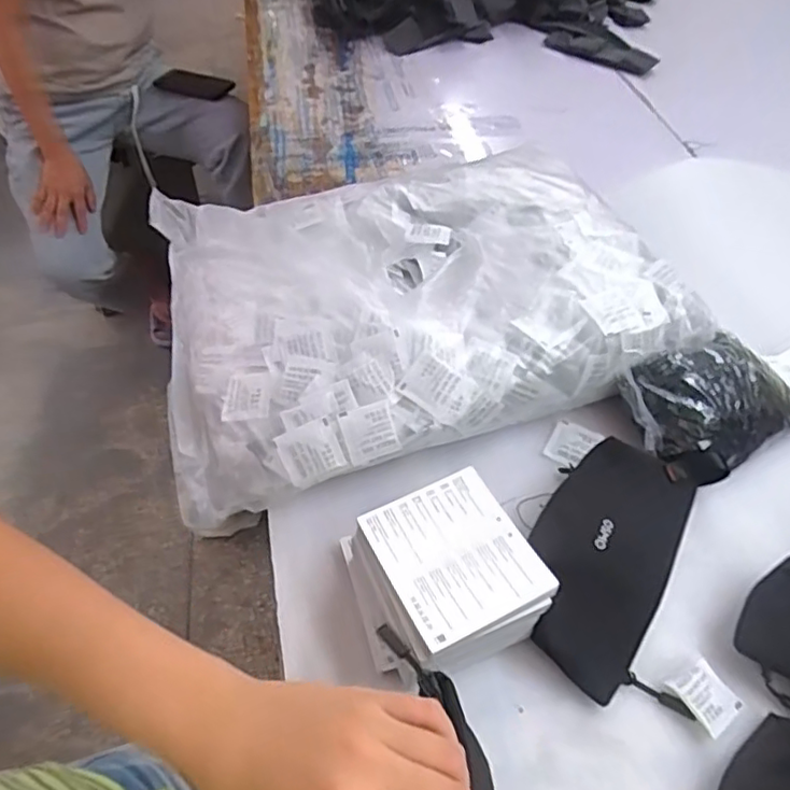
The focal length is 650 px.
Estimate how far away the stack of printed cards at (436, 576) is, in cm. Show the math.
Edge pixels: (373, 661), (556, 577)
Actual size ≈ 13.5 cm
Size in pixels = √((556 - 373)² + (661 - 577)²) = 201 px
Depth = focal length × actual size / size in pixels = 650 × 13.5 / 201 = 43.7 cm
